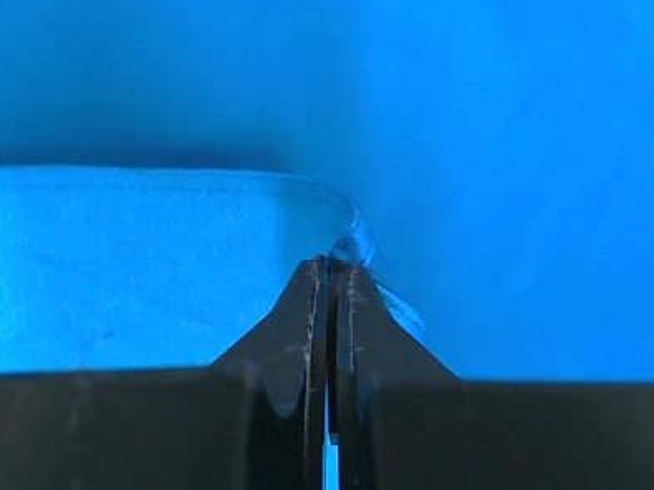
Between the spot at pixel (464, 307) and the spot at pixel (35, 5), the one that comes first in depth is the spot at pixel (35, 5).
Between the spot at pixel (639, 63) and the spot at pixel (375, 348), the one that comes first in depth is the spot at pixel (375, 348).
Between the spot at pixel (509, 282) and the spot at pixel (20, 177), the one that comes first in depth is the spot at pixel (20, 177).
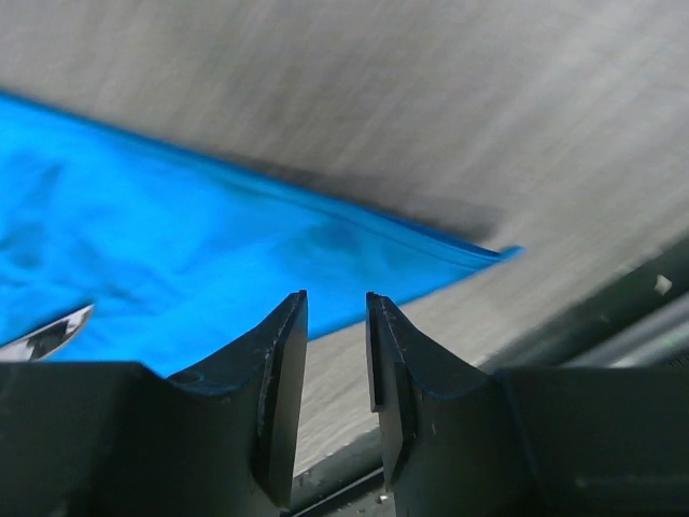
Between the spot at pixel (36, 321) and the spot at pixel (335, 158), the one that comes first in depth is the spot at pixel (335, 158).
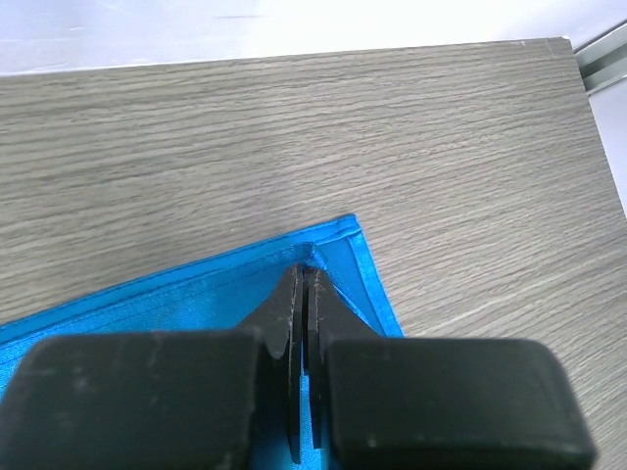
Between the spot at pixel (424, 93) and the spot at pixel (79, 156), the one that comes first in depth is the spot at pixel (79, 156).
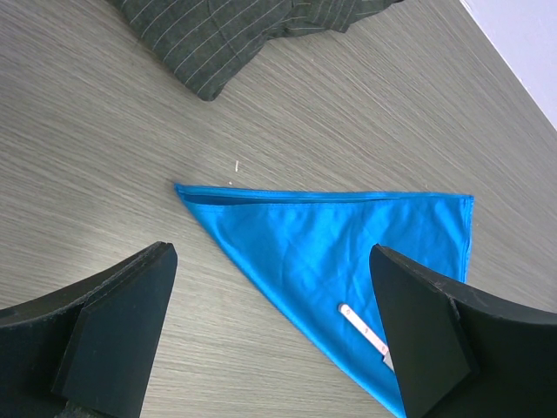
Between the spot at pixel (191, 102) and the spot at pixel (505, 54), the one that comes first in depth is the spot at pixel (191, 102).
